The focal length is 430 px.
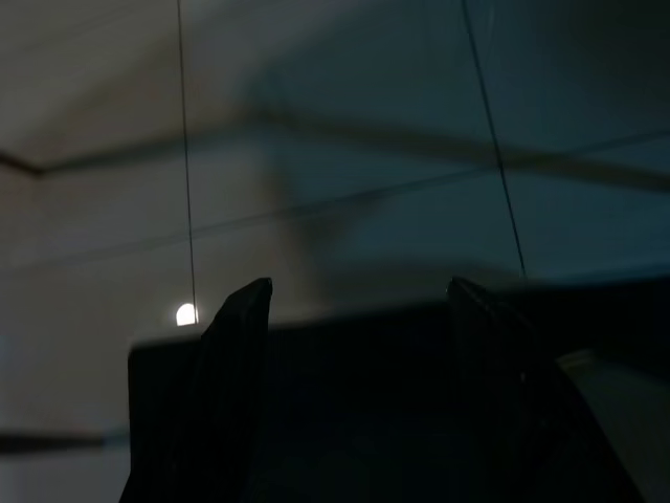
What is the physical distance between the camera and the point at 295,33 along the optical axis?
87.0 cm

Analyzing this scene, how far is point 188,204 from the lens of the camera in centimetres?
86.3

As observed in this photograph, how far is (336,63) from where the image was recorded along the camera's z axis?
0.84 metres

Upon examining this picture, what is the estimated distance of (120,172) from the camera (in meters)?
0.91

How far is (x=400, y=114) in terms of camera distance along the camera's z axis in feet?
2.61

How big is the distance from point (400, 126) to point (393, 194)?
12.8cm

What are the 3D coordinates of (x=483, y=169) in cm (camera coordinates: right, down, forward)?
(24.3, -13.1, 72.2)

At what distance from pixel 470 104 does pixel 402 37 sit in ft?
0.65

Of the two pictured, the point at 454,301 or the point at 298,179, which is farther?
the point at 298,179

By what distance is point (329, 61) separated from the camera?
84.7 cm

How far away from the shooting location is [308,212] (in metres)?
0.80

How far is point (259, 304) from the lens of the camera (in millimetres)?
97

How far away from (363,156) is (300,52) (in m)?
0.26

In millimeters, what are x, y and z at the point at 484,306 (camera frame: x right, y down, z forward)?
(31, 12, 90)

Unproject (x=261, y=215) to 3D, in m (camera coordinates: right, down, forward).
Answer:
(-0.146, -0.061, 0.823)

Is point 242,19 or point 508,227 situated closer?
point 508,227

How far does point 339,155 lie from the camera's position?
81.0 cm

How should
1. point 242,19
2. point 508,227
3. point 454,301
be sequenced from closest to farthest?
point 454,301, point 508,227, point 242,19

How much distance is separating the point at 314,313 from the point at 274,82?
0.47m

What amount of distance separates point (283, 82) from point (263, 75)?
47 millimetres

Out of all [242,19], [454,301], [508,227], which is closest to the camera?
[454,301]

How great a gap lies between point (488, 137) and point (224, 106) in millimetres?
518
